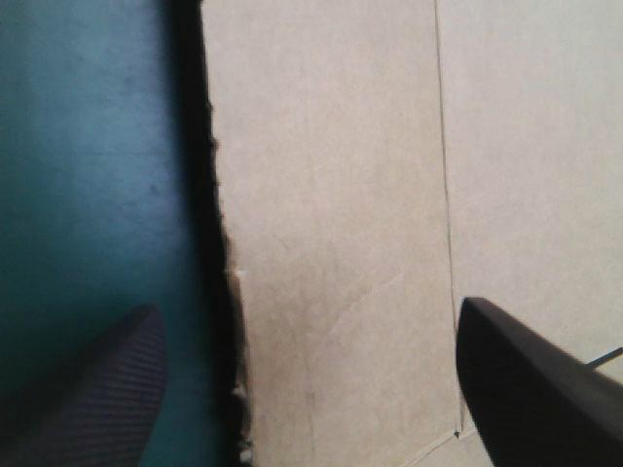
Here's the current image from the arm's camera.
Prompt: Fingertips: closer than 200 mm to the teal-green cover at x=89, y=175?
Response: yes

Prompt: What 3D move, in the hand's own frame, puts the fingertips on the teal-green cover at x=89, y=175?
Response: left: 61 mm; up: 34 mm; forward: 28 mm

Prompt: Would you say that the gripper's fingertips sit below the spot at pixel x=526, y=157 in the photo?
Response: yes

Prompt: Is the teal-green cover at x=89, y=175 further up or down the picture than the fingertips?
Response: up

